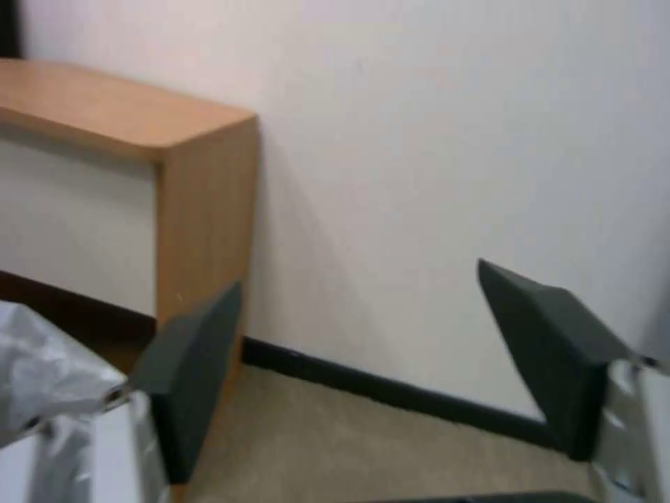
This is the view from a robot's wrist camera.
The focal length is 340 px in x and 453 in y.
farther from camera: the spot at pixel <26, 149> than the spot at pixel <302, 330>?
no
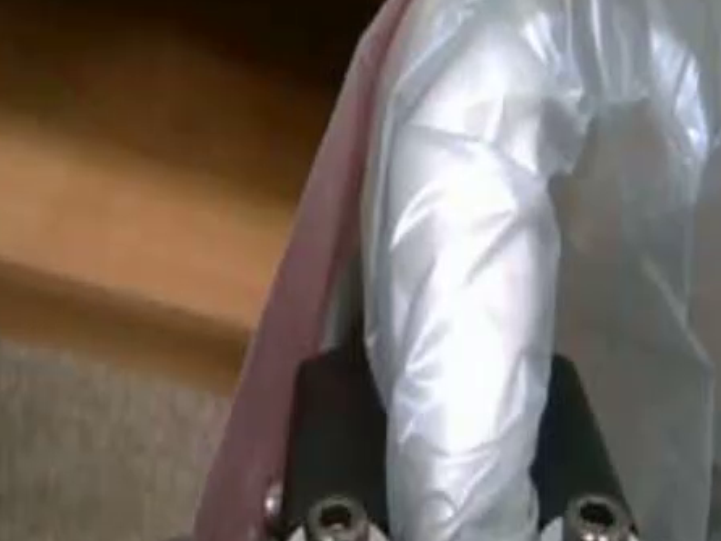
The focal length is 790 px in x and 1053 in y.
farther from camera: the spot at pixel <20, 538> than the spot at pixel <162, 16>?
no
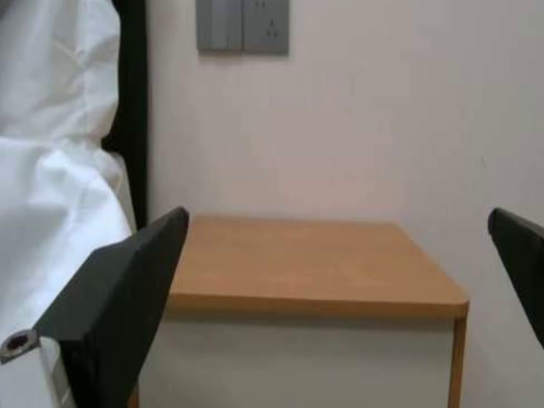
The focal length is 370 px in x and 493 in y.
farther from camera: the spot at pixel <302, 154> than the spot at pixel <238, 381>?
yes
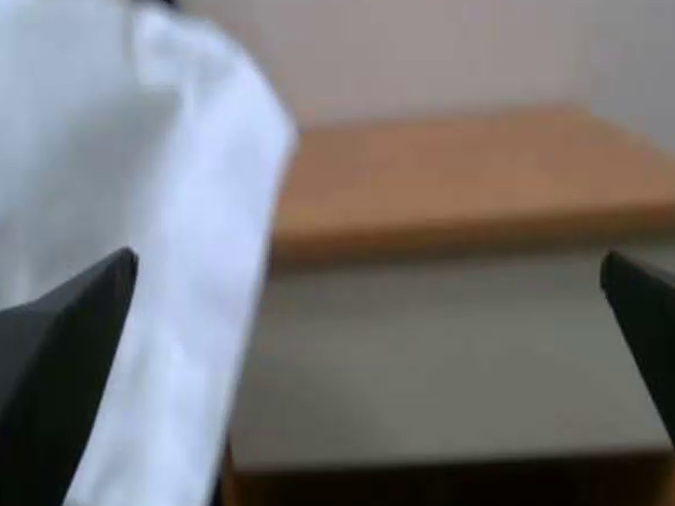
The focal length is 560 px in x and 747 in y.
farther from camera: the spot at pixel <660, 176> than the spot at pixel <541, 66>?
no
